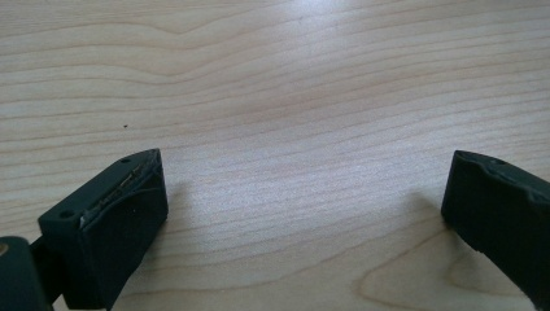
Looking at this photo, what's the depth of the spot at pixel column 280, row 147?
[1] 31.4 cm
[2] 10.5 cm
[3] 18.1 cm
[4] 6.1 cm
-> [2] 10.5 cm
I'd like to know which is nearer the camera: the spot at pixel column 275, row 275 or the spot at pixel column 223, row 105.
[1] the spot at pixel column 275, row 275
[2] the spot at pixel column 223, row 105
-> [1] the spot at pixel column 275, row 275
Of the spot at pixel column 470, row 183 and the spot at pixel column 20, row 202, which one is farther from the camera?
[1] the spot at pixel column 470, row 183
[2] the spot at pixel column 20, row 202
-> [2] the spot at pixel column 20, row 202
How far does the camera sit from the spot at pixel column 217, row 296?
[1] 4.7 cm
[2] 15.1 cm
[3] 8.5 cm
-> [3] 8.5 cm
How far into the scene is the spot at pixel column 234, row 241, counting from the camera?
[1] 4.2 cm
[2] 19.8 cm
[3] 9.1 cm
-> [3] 9.1 cm
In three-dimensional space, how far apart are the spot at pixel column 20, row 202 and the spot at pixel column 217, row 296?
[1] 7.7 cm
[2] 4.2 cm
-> [1] 7.7 cm
